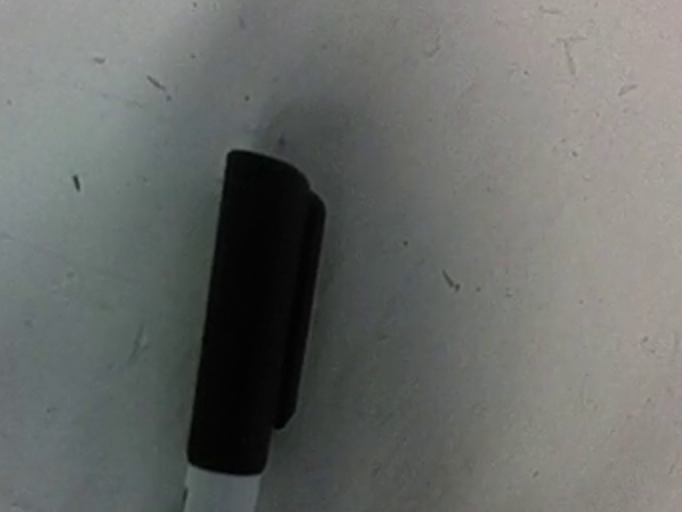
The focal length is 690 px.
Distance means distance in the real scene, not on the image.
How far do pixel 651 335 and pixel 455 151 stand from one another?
0.045m

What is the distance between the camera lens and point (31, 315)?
0.093m

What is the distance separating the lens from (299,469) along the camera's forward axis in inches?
3.78

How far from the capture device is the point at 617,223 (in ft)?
0.359

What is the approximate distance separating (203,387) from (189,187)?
0.030 meters

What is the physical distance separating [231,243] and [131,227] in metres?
0.018

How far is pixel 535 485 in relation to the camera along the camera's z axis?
0.101 metres

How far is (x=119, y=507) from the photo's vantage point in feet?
0.299

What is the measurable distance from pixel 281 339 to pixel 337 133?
33 millimetres

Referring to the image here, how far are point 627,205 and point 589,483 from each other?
0.150 ft

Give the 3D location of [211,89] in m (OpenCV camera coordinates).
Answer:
(-0.019, -0.026, 0.101)

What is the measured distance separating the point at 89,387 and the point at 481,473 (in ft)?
0.197

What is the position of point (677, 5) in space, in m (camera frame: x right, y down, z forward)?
(0.066, -0.049, 0.118)

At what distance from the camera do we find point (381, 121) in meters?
0.105

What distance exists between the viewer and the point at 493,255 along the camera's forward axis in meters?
0.105

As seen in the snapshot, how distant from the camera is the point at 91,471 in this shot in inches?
3.59

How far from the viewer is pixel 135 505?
0.091 meters

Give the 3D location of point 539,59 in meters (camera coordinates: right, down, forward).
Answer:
(0.034, -0.033, 0.111)
